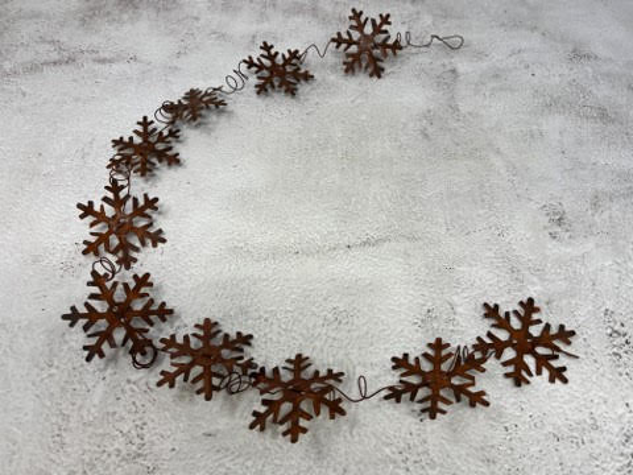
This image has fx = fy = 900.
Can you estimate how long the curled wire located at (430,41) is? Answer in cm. approx. 7.4 centimetres
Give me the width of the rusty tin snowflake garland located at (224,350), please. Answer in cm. approx. 40.9 centimetres
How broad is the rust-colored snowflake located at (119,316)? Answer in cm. approx. 8.4 centimetres
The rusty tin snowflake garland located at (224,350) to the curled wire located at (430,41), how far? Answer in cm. approx. 44.3 centimetres
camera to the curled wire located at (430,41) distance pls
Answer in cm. approx. 99.3 centimetres
